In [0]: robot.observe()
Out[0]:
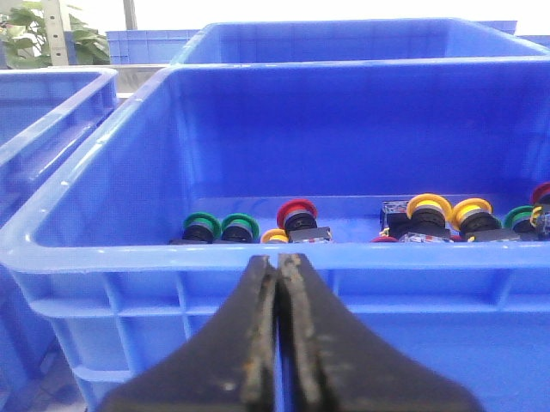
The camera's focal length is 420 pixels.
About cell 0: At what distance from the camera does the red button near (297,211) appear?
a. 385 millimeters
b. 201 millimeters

a. 385 millimeters

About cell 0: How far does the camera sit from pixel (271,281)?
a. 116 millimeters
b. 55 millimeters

a. 116 millimeters

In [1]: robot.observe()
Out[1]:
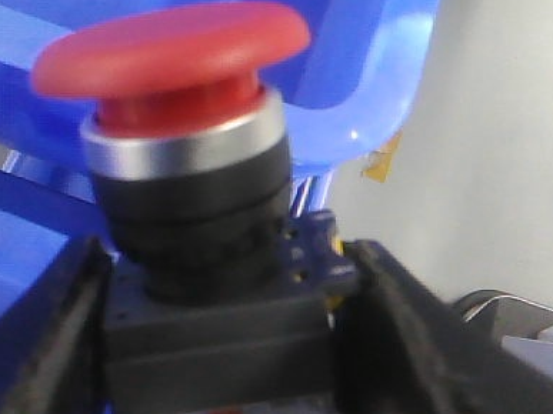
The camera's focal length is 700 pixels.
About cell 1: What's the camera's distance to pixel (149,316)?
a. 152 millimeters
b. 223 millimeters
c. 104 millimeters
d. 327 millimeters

c. 104 millimeters

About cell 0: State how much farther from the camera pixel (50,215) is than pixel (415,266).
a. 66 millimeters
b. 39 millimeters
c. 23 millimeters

b. 39 millimeters

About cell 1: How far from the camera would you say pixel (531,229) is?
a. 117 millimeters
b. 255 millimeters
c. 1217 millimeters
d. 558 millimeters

c. 1217 millimeters

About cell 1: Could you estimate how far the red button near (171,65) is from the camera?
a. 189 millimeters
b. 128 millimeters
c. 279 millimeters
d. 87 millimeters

d. 87 millimeters

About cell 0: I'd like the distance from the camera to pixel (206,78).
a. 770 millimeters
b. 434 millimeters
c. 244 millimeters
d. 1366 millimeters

b. 434 millimeters

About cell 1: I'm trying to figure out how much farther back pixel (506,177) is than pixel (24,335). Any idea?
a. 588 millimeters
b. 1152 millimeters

b. 1152 millimeters

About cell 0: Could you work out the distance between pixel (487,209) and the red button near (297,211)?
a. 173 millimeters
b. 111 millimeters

a. 173 millimeters

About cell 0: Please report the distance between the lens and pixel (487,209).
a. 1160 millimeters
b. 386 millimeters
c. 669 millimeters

b. 386 millimeters

